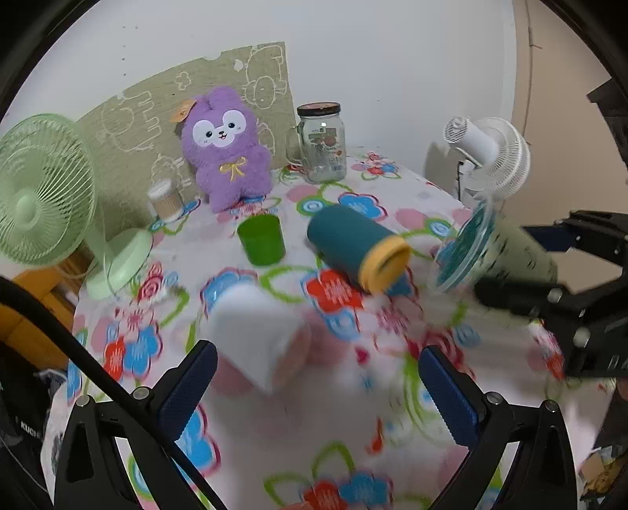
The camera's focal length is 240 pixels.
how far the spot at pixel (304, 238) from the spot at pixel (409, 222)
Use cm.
Straight line: 15.0 cm.
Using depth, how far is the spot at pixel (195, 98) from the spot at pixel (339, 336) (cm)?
Estimated: 44.7 cm.
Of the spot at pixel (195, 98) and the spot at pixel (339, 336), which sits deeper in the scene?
That's the spot at pixel (195, 98).
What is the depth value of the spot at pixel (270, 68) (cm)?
About 33.4 cm.
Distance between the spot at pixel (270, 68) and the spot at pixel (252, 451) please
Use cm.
57.2 cm
